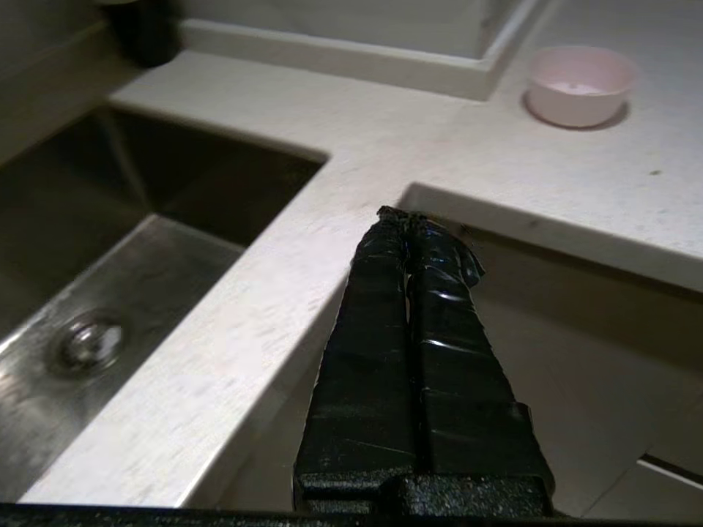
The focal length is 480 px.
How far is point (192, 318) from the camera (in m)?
0.388
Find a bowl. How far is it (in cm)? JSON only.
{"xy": [584, 75], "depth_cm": 57.0}
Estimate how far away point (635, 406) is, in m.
0.591
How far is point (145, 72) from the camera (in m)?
0.693
